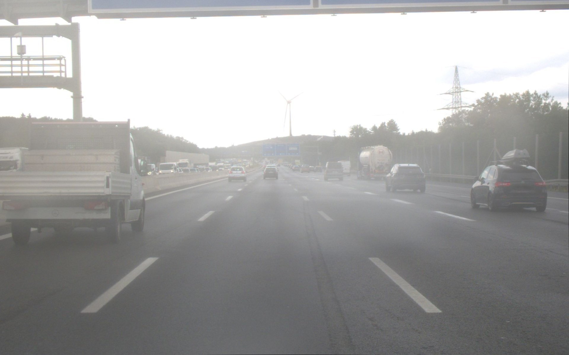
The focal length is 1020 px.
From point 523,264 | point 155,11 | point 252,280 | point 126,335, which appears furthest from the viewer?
point 155,11

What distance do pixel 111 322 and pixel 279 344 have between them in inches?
80.6

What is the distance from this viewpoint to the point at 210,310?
35.2ft

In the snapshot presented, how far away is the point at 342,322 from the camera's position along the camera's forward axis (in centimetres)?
1005

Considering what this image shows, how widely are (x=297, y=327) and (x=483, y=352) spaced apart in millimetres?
1980

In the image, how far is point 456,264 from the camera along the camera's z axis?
1566 centimetres

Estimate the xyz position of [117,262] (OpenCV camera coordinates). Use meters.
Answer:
(-2.59, 1.38, 15.95)

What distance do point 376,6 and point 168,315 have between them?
18.0m

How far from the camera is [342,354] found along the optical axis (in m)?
8.29

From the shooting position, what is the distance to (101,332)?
30.4ft

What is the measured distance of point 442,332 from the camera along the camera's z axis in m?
9.38

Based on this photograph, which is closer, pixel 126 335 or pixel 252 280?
pixel 126 335

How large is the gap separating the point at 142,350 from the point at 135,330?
116 cm

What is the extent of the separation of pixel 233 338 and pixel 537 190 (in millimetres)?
23569

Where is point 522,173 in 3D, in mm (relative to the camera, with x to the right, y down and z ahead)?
(7349, -22, 31055)

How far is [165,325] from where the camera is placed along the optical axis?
9.74 meters

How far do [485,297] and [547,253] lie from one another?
6.40 metres

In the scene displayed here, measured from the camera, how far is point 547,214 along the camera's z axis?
103 feet

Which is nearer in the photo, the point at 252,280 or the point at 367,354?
the point at 367,354

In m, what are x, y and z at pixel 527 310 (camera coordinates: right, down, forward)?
(2.63, 1.46, 10.89)

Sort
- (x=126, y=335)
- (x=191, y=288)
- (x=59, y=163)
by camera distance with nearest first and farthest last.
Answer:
(x=126, y=335)
(x=191, y=288)
(x=59, y=163)

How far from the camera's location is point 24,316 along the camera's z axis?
33.9ft

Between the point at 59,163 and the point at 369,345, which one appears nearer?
the point at 369,345
